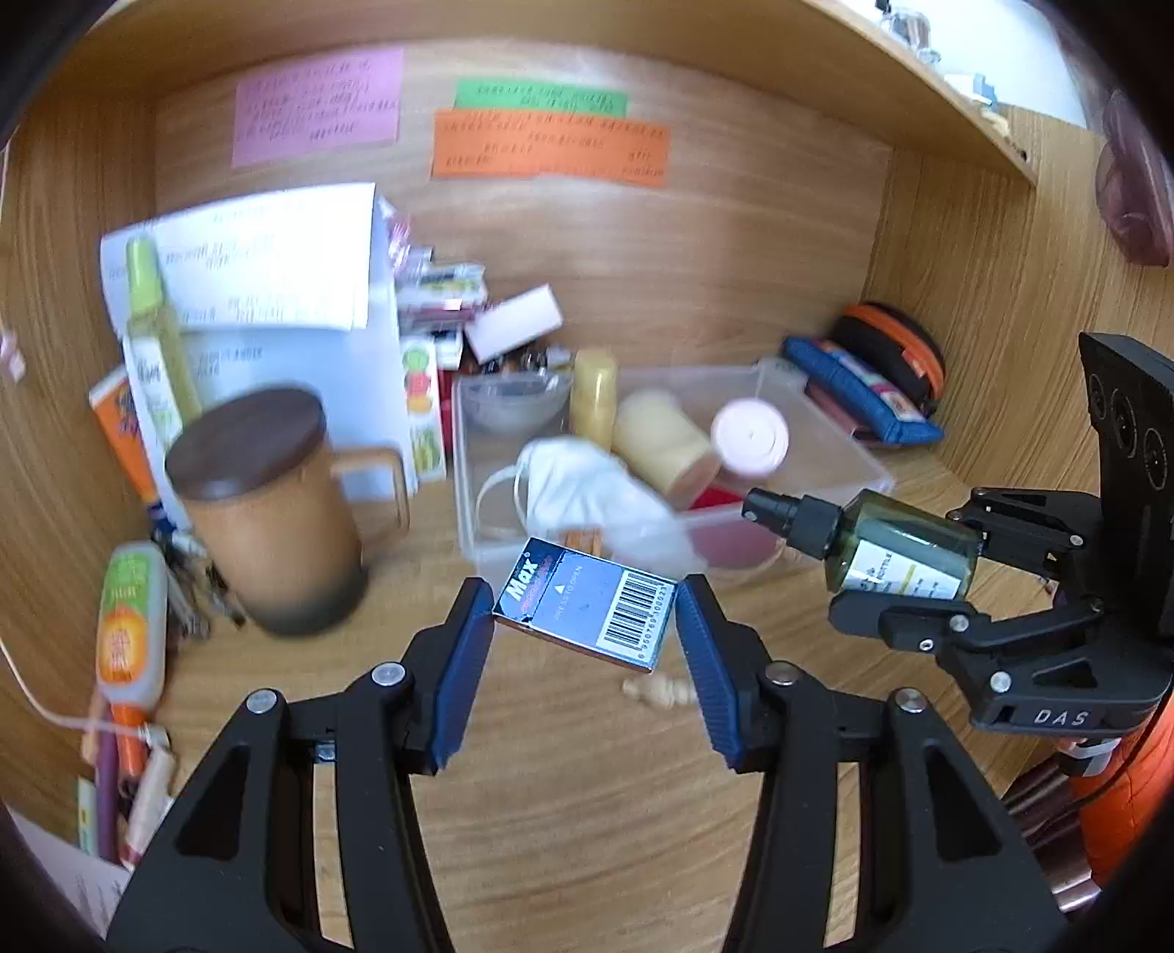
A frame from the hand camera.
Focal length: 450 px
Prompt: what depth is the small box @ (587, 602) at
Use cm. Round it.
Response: 12 cm

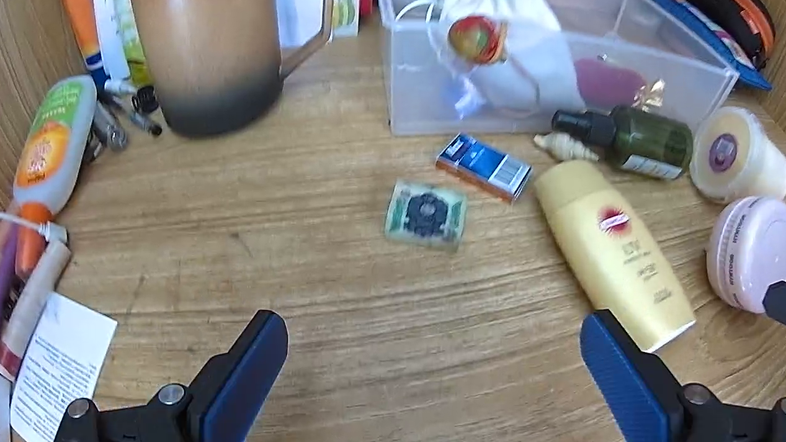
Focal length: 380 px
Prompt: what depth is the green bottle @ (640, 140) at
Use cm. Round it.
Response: 20 cm

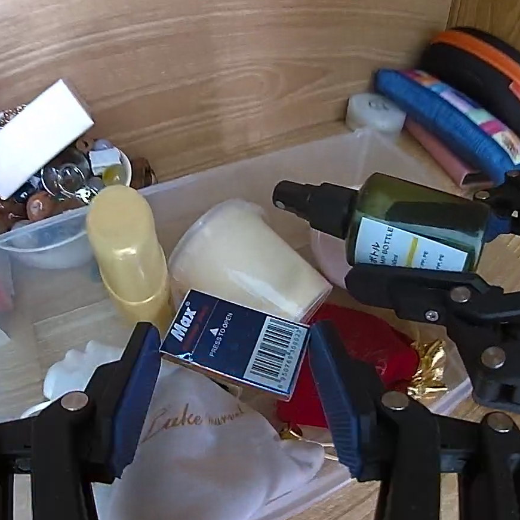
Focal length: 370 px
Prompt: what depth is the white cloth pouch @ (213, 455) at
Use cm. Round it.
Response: 10 cm

